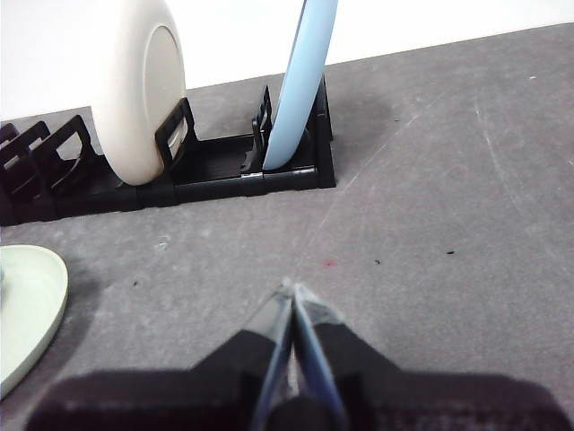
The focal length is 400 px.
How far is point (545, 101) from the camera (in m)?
0.460
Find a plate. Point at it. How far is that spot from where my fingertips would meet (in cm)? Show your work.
Where the fingertips would meet: at (293, 292), depth ≈ 13.4 cm
Plate: at (306, 69), depth ≈ 31.0 cm
Ahead = object depth - fingertip depth = 31.0 - 13.4 = 17.6 cm
Right of the fingertips ≈ 0.9 cm
Down from the fingertips ≈ -13.7 cm
Straight-line distance = √(ahead² + right² + down²) = √(17.6² + 0.9² + (-13.7)²) = 22.3 cm
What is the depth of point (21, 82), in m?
0.743
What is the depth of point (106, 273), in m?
0.348
